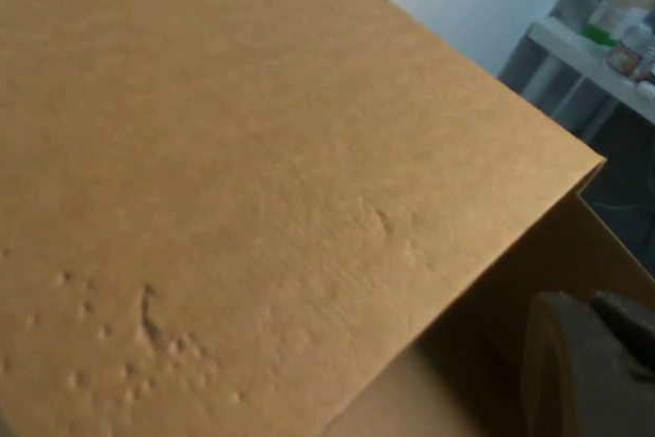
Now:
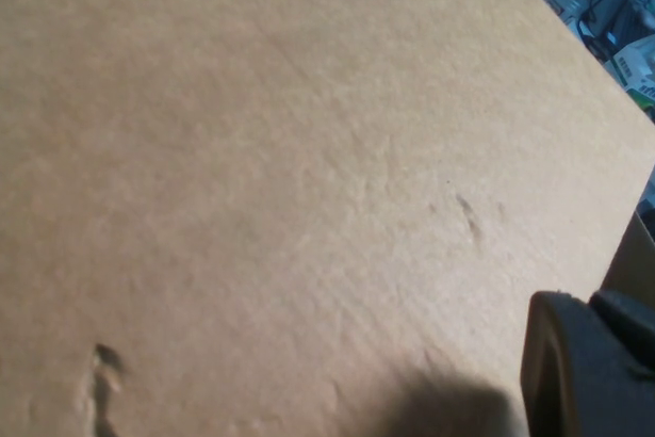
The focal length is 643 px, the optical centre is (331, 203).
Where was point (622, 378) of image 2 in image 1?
on the gripper
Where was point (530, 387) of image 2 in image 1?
on the gripper
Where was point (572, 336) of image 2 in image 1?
on the gripper
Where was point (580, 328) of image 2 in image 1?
on the gripper
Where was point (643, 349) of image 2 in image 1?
on the gripper
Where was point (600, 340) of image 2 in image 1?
on the gripper
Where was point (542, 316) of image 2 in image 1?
on the gripper
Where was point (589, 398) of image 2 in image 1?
on the gripper
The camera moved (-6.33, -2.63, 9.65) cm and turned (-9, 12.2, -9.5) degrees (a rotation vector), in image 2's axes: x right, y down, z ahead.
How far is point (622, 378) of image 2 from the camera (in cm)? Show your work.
In image 1: it moves with the camera, so can't triangulate
Depth by eye ≈ 8.6 cm
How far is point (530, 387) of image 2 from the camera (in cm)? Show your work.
In image 1: it moves with the camera, so can't triangulate
Depth by eye ≈ 11.3 cm
